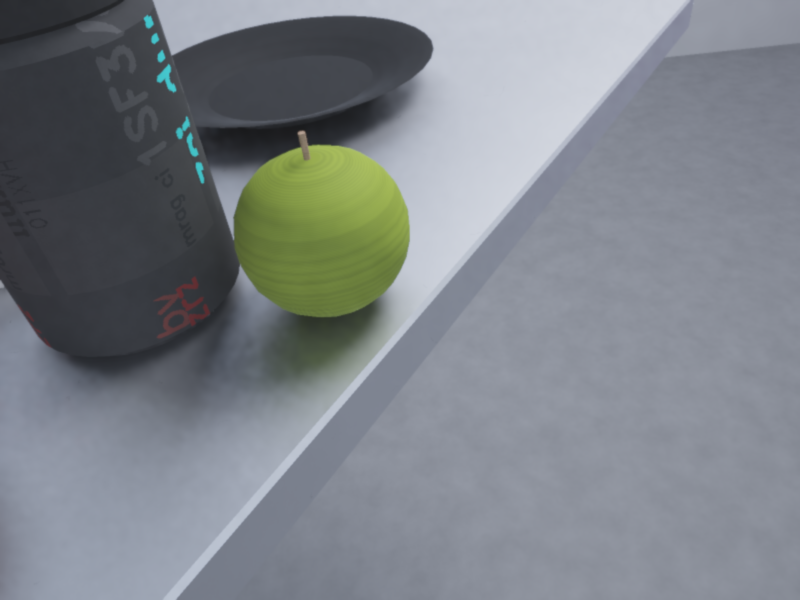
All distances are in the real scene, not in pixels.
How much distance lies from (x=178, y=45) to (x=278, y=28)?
0.115m

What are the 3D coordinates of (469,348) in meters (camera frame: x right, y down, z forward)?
(0.171, 0.119, 1.518)

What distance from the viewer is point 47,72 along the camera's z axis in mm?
177

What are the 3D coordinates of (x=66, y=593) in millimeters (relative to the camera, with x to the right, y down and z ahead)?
(-94, 83, 175)

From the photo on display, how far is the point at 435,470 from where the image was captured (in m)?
1.263

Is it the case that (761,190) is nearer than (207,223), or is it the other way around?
(207,223)

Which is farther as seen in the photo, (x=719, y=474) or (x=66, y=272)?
(x=719, y=474)

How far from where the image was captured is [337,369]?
0.757ft

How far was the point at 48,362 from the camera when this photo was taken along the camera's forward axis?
250 mm

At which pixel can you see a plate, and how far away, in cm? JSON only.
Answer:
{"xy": [298, 69], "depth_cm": 47.1}

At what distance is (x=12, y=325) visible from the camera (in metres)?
0.272

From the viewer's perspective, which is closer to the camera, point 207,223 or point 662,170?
point 207,223

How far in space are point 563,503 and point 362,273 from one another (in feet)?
3.566

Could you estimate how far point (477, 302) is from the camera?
1646 millimetres

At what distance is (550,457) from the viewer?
4.130 feet

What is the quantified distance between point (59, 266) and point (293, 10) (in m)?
0.488

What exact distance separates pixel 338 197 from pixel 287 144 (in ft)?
0.611

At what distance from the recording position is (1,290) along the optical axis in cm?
29.3
